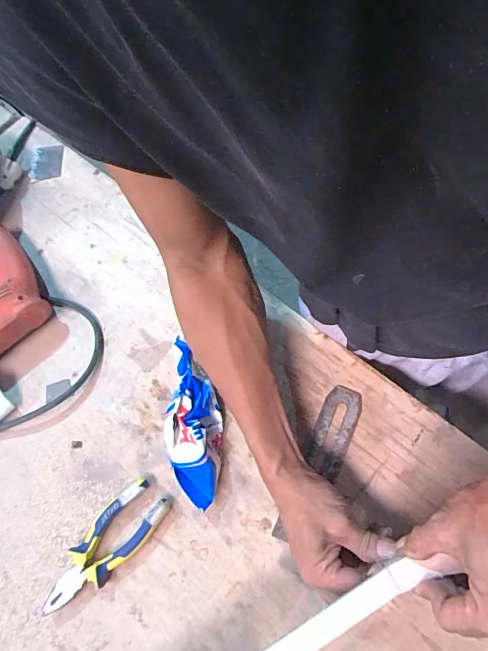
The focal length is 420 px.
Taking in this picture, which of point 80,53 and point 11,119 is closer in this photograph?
point 80,53

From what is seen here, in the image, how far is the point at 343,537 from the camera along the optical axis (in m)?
0.40

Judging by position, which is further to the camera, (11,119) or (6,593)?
(11,119)

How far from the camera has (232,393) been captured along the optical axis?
0.43m

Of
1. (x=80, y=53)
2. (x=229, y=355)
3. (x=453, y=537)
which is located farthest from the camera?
(x=229, y=355)

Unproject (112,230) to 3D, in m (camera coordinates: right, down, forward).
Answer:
(-0.192, -0.141, 0.622)

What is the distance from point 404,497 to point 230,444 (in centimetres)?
20.2

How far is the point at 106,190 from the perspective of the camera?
0.65 metres

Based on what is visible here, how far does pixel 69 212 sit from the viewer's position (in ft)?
2.08

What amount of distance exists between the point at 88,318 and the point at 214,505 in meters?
0.29

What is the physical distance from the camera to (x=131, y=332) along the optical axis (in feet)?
1.85

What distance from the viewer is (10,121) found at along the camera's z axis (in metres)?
0.71

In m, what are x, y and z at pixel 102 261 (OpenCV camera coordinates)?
(-0.198, -0.092, 0.603)

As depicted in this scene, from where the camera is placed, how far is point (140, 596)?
468mm

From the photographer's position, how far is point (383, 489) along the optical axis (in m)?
0.47

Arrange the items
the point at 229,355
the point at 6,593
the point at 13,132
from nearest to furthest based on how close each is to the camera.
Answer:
1. the point at 229,355
2. the point at 6,593
3. the point at 13,132

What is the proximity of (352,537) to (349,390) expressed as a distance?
16.6 cm

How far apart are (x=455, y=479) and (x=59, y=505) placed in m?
0.45

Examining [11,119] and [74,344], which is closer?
[74,344]

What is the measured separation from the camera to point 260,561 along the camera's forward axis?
0.47 metres

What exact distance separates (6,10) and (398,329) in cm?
38.6

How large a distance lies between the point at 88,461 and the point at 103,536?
85 millimetres

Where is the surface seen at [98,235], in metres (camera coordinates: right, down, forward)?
(-0.210, -0.132, 0.619)
